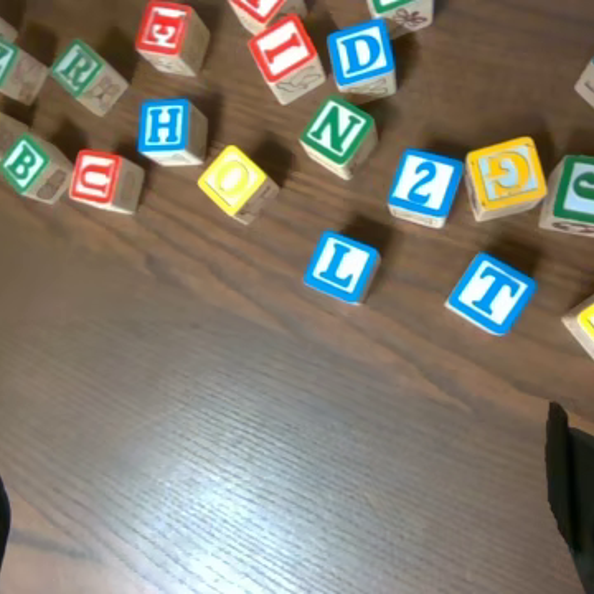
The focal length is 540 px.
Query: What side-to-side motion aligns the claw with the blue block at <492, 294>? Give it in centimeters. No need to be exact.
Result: right 11
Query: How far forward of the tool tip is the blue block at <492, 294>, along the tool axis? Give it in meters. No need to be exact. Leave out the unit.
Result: 0.16
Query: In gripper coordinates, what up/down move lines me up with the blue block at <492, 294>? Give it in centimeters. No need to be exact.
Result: down 3
